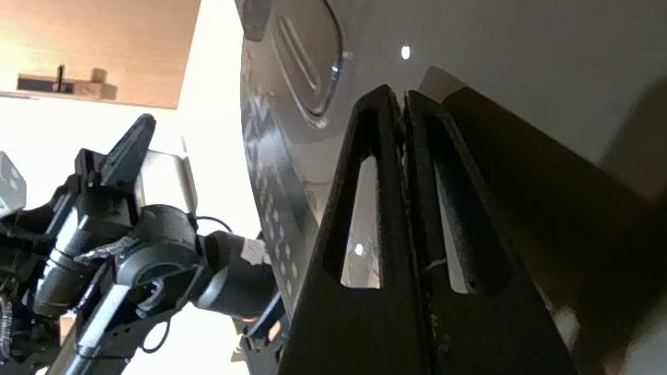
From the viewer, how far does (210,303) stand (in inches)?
24.05

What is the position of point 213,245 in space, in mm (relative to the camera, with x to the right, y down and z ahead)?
(-123, 59, 618)

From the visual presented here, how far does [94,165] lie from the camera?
559mm

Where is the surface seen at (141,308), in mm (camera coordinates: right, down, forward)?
(-189, 118, 597)

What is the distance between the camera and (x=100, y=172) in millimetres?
539

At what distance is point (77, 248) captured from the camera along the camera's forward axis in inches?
21.24

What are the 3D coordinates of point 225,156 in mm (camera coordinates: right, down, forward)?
(-178, -52, 979)

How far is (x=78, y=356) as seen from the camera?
2.000 ft

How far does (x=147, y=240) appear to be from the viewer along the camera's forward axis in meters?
0.551

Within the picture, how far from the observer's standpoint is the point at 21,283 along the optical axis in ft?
1.875

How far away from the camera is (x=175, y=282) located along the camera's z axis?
1.929 ft

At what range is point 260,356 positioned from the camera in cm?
64.7
